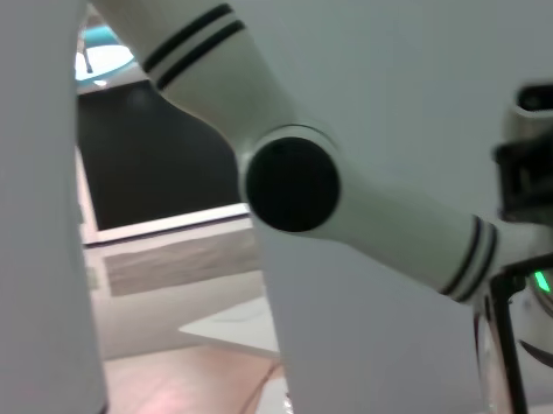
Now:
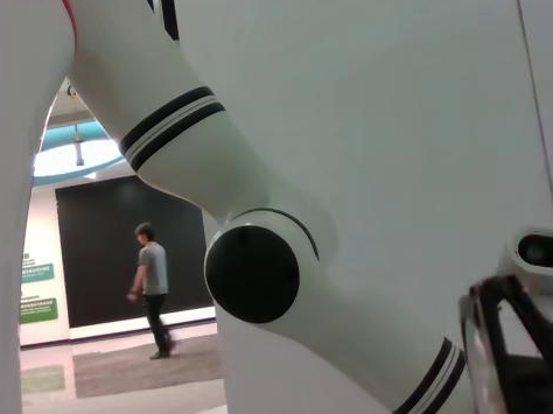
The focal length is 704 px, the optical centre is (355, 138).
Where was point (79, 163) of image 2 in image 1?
[89, 71]
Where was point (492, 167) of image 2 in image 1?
[520, 57]
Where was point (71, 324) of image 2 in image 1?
[99, 228]
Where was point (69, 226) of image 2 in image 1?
[86, 135]
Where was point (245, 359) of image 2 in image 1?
[283, 257]
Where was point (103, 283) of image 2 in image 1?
[125, 188]
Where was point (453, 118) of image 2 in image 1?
[478, 9]
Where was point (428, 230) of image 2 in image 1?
[456, 125]
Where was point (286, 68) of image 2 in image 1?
out of view
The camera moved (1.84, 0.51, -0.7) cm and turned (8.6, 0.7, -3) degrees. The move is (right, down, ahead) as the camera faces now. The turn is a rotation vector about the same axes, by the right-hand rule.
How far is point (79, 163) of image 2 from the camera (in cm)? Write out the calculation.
In image 1: (89, 71)
Lens distortion: small
Corrected for the turn = (89, 71) rotated by (-8.6, -0.7, 3) degrees = (81, 163)
Shift in x = 81 − 79 = 2 px, too small to triangulate
Estimated depth ≈ 421.2 cm
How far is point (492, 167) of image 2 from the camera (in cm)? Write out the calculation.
In image 1: (520, 57)
Lens distortion: small
Corrected for the turn = (520, 57) rotated by (-8.6, -0.7, 3) degrees = (511, 172)
Shift in x = 511 − 492 = 19 px
Pixels from centre = 511 − 355 = 156 px
Depth = (focal length × move right − pixels from centre × move ahead) / shift = (704 × 1.84 − 156 × (-0.7)) / 19 = (1295.36 − (-109.2)) / 19 = 1404.56 / 19 = 73.9 cm
